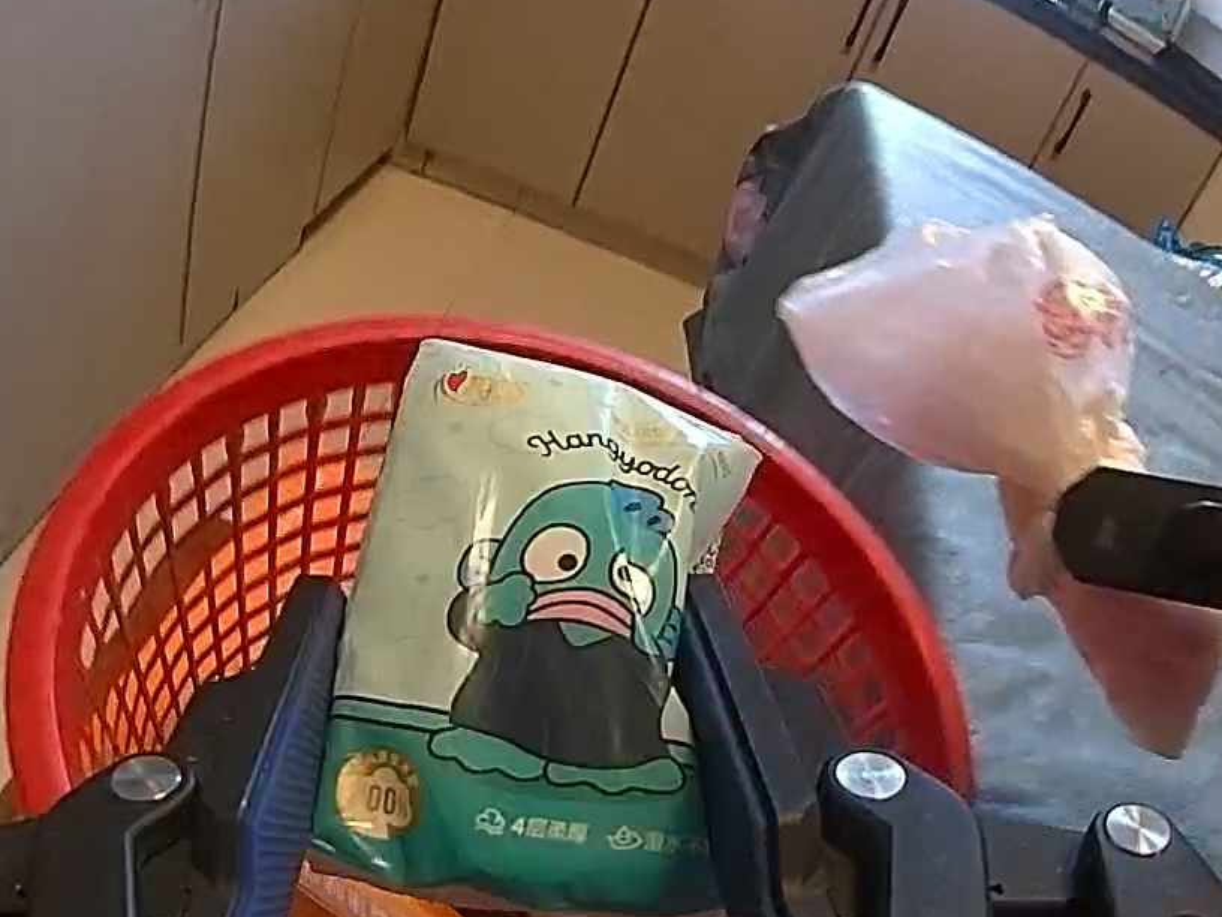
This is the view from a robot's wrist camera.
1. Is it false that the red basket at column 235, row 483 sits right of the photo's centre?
Yes.
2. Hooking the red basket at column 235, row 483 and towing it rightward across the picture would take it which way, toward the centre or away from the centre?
Toward the centre.
